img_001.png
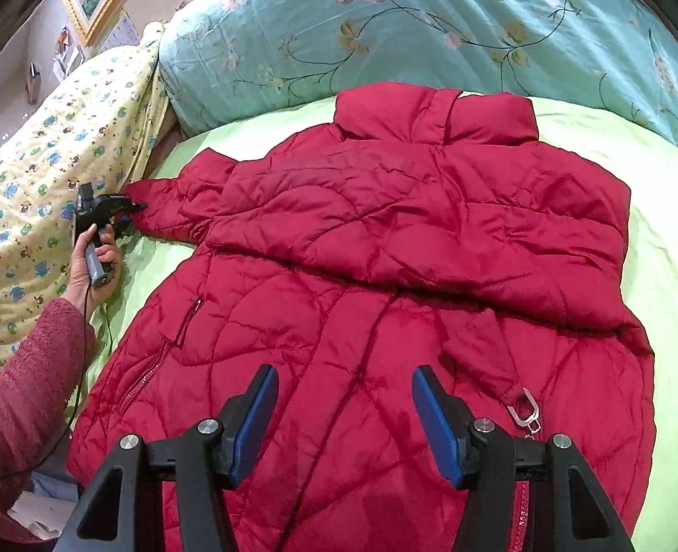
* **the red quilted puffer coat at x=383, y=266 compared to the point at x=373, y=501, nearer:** The point at x=373, y=501
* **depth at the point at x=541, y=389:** 4.9 inches
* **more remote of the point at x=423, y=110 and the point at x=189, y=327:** The point at x=423, y=110
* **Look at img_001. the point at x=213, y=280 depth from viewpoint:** 10.2 inches
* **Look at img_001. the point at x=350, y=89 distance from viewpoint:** 13.2 inches
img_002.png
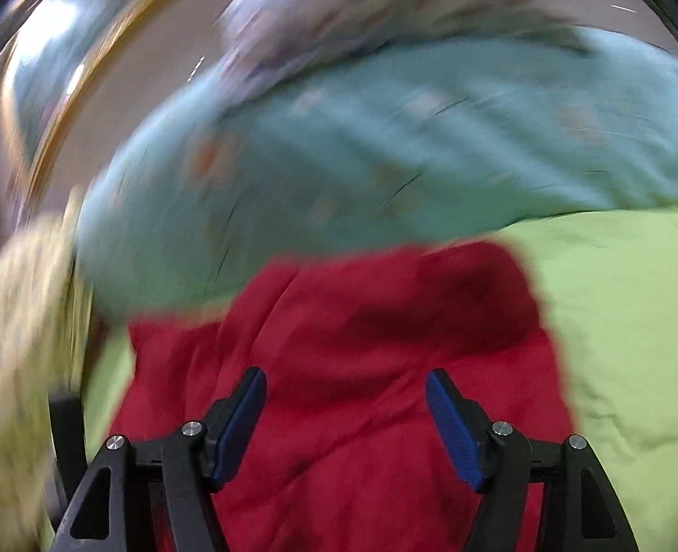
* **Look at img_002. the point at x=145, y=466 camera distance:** 2.1 inches
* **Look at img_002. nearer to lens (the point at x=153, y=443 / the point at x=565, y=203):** The point at x=153, y=443
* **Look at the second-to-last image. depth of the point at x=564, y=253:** 6.2 inches
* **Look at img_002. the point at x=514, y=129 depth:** 10.9 inches
